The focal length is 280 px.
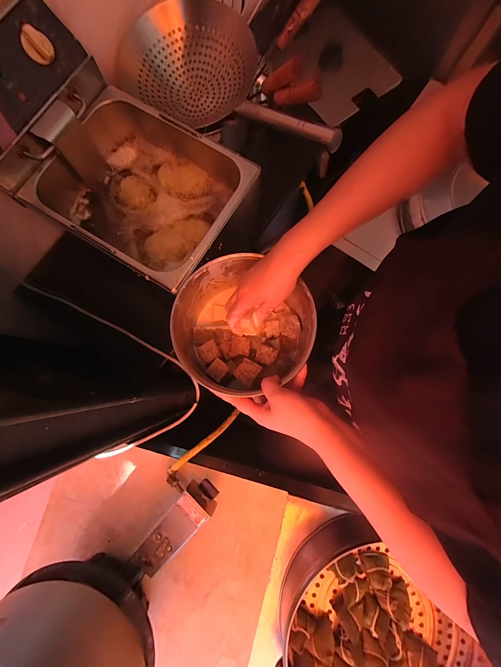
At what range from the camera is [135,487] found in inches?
29.04

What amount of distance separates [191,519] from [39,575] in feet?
0.976

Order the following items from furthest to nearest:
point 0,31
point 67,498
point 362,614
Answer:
point 67,498 > point 362,614 > point 0,31

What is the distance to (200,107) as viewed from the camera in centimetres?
61.3

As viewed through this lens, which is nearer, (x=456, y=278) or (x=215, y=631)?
(x=456, y=278)

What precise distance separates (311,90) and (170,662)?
3.966 feet

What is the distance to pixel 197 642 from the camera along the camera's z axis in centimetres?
67.3

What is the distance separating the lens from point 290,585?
2.212ft

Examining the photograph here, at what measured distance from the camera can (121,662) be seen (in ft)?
1.482

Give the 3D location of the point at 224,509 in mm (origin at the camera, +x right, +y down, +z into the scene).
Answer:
(-67, 456, 717)

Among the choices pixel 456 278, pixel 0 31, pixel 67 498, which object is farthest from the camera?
pixel 67 498

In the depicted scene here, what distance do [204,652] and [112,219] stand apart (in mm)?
1013

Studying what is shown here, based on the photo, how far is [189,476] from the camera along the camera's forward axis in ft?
2.343

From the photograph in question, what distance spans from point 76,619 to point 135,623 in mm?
128

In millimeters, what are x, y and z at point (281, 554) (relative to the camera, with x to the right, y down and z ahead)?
(78, 564, 706)

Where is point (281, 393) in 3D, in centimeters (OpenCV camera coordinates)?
(3.9, 7.4, 34.0)

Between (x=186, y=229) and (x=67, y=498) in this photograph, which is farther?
(x=67, y=498)

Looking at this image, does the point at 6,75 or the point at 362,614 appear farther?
the point at 362,614

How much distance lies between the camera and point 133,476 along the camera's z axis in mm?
743

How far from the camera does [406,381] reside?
0.213 m

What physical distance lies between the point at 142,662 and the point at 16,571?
1.894 ft

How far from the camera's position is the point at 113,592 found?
52.9 centimetres

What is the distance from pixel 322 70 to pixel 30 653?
52.52 inches
